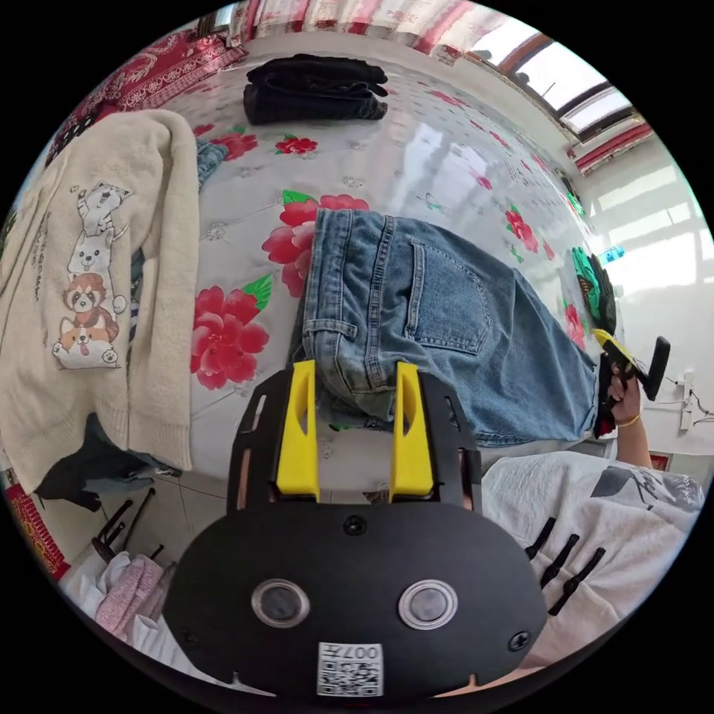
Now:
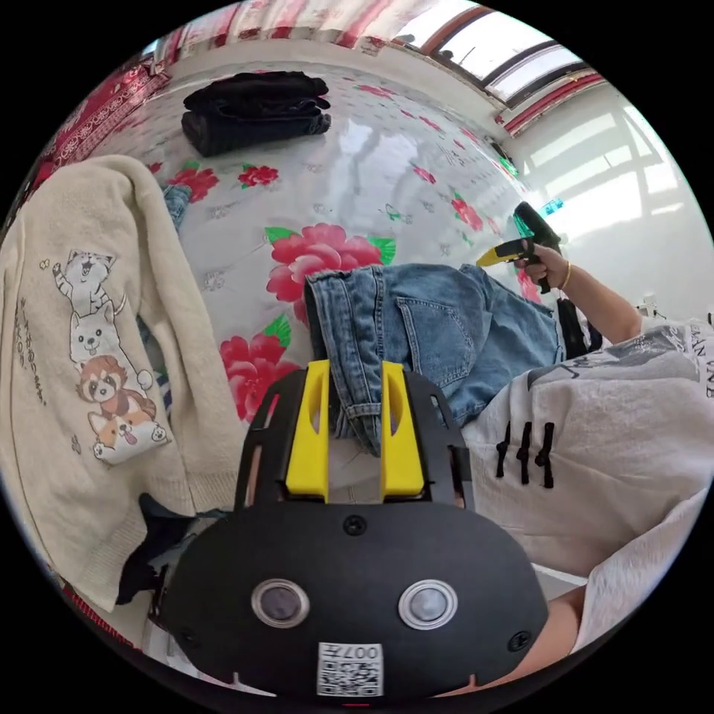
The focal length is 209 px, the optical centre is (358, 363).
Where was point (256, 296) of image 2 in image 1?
[250, 252]
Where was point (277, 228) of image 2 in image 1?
[296, 193]
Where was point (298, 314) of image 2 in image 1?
[285, 278]
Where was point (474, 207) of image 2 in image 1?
[530, 226]
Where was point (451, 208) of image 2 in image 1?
[503, 218]
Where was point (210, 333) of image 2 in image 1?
[192, 278]
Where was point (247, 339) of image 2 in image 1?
[225, 292]
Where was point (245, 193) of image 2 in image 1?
[278, 158]
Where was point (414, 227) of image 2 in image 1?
[455, 221]
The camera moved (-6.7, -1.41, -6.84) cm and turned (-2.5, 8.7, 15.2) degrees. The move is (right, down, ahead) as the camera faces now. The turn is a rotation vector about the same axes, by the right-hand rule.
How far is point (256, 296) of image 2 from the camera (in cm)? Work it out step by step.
In image 1: (250, 252)
Lens distortion: too large to triangulate
Depth by eye ≈ 26.9 cm
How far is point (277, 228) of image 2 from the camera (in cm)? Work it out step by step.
In image 1: (296, 193)
Lens distortion: too large to triangulate
Depth by eye ≈ 28.8 cm
